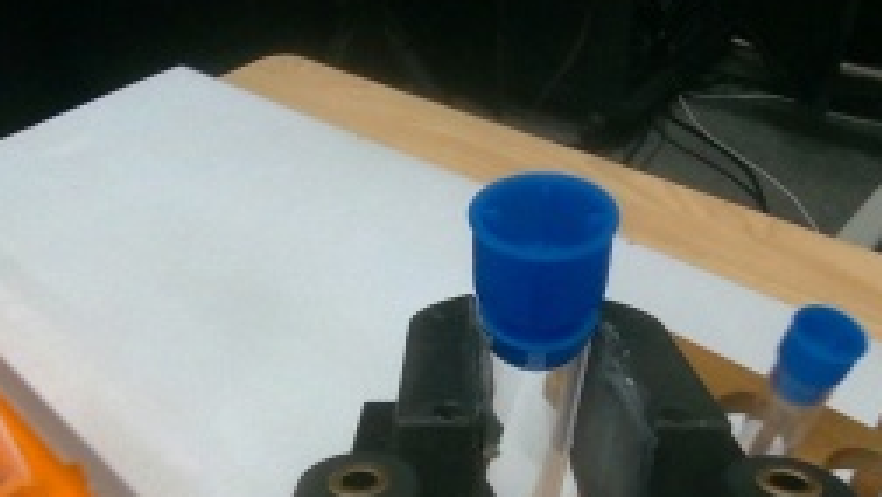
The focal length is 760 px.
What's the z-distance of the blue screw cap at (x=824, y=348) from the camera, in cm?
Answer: Approximately 16.1 centimeters.
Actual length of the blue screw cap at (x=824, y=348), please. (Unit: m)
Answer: It's 0.022 meters long.
